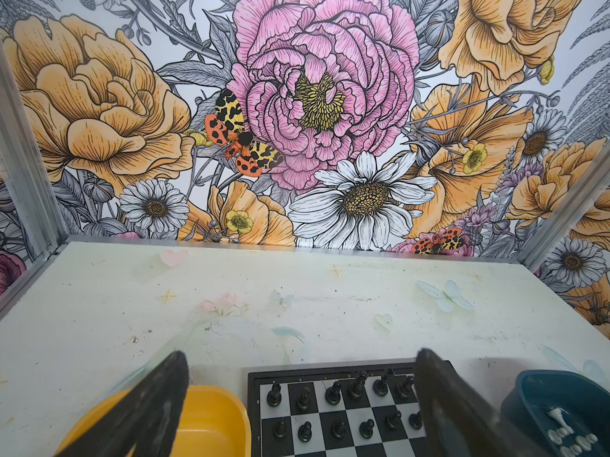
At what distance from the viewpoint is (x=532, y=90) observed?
515 mm

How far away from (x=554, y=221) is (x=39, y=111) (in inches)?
46.15

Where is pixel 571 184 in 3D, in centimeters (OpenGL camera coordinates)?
(68.9, 10.6, -66.8)

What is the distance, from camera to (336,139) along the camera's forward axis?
50.6 cm

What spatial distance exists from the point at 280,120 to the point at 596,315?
880mm

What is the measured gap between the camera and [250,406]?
1.035 feet

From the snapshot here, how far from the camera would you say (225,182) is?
0.52 metres

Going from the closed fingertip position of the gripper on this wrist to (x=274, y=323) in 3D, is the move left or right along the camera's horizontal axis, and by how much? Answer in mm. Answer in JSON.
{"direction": "left", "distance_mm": 50}

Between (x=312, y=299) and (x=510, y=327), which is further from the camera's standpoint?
(x=510, y=327)

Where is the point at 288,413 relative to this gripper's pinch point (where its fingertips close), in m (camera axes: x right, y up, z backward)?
(-0.019, -0.162, -0.223)

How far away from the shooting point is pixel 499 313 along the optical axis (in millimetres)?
570

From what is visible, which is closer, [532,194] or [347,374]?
[347,374]

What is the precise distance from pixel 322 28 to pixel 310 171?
0.758 ft

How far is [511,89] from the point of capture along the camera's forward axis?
50.7 centimetres

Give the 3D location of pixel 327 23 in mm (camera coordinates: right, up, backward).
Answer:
(36, 309, -403)

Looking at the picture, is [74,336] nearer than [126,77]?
Yes

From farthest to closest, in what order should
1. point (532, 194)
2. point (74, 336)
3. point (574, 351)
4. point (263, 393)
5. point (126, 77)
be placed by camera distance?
point (532, 194) → point (574, 351) → point (126, 77) → point (74, 336) → point (263, 393)

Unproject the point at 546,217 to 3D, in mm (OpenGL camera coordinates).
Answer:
(672, 30, -721)

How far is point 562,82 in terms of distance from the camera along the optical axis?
51.6 cm

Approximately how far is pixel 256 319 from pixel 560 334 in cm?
63.5

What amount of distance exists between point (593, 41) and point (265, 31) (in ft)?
2.03

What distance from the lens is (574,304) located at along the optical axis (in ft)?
2.27

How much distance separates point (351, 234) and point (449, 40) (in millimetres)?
404

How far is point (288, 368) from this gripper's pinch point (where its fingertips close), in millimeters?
323

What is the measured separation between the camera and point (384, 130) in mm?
512

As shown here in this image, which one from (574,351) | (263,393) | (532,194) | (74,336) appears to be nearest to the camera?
(263,393)

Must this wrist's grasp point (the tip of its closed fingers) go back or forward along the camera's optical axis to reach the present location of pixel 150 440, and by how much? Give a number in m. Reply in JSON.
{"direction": "back", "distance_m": 0.026}
